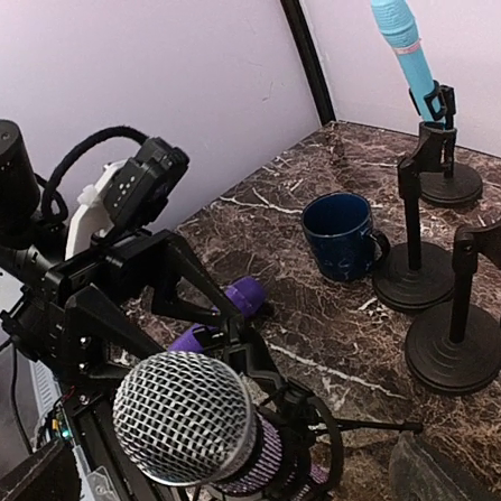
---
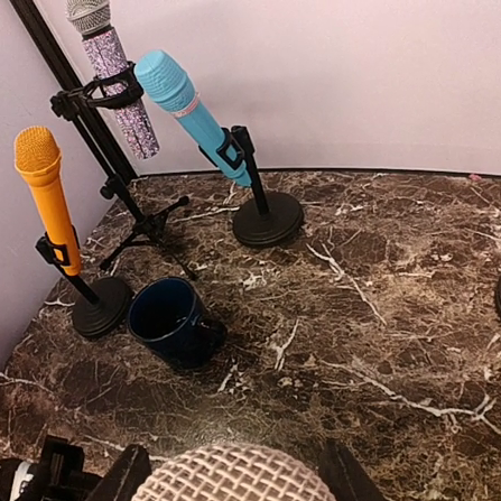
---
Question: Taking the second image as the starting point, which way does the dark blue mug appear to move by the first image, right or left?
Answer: Right

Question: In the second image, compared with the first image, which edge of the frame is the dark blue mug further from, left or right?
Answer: Right

